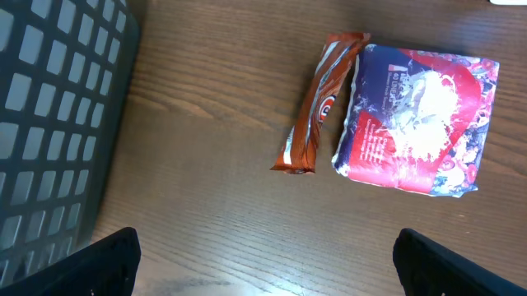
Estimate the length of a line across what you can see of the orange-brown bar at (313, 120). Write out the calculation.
True size ≈ 17.3 cm
Opposite edges: (291, 173), (352, 32)
Size in pixels = √((352 − 291)² + (173 − 32)²) = 154 px
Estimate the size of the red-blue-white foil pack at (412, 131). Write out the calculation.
True size ≈ 13.2 cm
Opposite edges: (402, 189), (428, 52)
Size in pixels = √((428 − 402)² + (189 − 52)²) = 139 px
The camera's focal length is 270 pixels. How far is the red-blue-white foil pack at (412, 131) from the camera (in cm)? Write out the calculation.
Depth = focal length × true size ÷ size in pixels = 270 × 13.2 ÷ 139 = 25.6 cm
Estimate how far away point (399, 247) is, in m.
0.093
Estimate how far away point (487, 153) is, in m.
0.287
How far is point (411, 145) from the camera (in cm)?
23.9
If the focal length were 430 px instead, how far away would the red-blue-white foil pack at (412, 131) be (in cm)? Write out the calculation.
Depth = focal length × true size ÷ size in pixels = 430 × 13.2 ÷ 139 = 40.8 cm
